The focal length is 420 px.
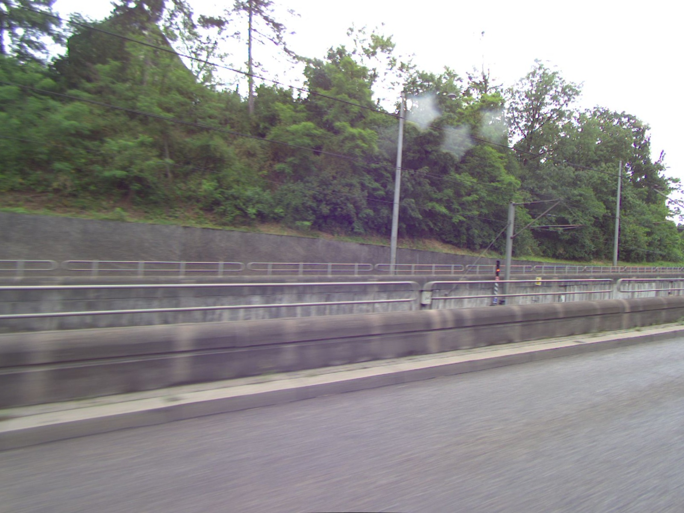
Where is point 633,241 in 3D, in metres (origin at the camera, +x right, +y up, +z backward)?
(35.71, 1.80, -50.16)

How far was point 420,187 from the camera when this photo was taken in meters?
31.9

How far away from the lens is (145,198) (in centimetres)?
2213

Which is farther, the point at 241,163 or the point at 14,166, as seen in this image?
the point at 241,163

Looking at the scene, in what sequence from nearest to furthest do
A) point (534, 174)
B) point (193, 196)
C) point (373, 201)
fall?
point (193, 196)
point (373, 201)
point (534, 174)

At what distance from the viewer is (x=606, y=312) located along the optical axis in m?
8.45

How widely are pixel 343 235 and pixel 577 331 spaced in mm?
19699

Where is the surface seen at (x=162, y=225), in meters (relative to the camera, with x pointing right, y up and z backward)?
(-8.54, 1.40, -20.43)

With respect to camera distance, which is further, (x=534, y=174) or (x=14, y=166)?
(x=534, y=174)

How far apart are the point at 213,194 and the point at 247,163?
12.4ft

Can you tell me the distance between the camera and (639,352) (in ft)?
22.8

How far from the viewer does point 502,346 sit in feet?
21.5

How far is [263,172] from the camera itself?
2662cm

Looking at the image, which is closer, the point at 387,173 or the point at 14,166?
the point at 14,166

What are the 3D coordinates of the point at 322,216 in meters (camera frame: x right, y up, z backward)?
(-1.22, 2.49, -27.60)

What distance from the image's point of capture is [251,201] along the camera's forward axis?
79.2 ft

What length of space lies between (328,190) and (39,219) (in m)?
14.5

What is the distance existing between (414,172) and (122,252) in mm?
18891

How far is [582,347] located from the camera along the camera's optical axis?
279 inches

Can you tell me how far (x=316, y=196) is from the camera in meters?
26.1

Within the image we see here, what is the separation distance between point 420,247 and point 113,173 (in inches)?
728

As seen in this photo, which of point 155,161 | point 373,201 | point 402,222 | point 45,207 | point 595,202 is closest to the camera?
point 45,207

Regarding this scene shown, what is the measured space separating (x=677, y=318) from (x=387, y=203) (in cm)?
2103
